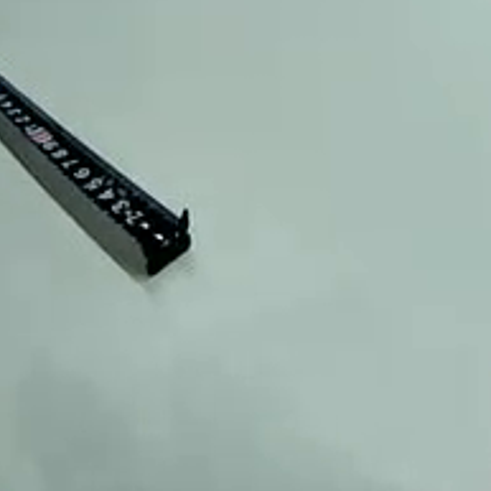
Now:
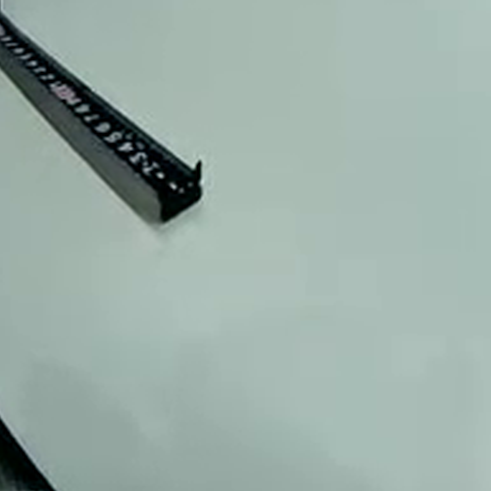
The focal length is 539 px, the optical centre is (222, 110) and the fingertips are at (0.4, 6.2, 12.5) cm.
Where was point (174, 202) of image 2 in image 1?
[160, 255]
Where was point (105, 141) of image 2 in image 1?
[85, 188]
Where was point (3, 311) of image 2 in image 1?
out of view
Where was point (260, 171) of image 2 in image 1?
[252, 211]
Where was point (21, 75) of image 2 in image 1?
out of view
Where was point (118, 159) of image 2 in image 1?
[99, 208]
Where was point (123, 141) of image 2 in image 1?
[104, 188]
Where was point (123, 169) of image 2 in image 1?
[105, 219]
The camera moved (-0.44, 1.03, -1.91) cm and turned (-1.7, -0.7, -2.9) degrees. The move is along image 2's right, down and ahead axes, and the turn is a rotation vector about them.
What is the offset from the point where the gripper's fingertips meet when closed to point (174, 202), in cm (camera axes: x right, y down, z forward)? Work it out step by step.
In image 1: (160, 255)
Lens distortion: small
With the camera's turn undone = (160, 255) rotated by (1.7, 0.7, 2.9) degrees = (160, 235)
Parallax in y = 235 - 202 = 33 px
Pixels from centre = 235 - 110 = 125 px
Depth = (focal length * move down - pixels from centre * move ahead) / parallax = (539 * 1.03 - 125 * (-1.91)) / 33 = (555.17 - (-238.75)) / 33 = 793.92 / 33 = 24.1 cm
Right of the camera = (x - centre x) * depth / focal length = (174 - 222) * 24.1 / 539 = -2.1 cm
Down from the camera = (y - centre y) * depth / focal length = (202 - 110) * 24.1 / 539 = 4.1 cm
From the fingertips = (right, down, depth) - fingertips = (-2.1, 4.1, 24.1) - (0.4, 6.2, 12.5) = (-2.5, -2.1, 11.6) cm
Between the fingers? no
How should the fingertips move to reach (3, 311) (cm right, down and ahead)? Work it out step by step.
In image 1: out of view, so can't triangulate
Depth by eye ~ 19.9 cm
Right of the camera ~ -9.1 cm
Down from the camera ~ 8.3 cm
From the fingertips = (right, down, depth) - fingertips = (-9.1, 8.3, 19.9) - (0.4, 6.2, 12.5) = (-9.5, 2.1, 7.4) cm
Between the fingers? no
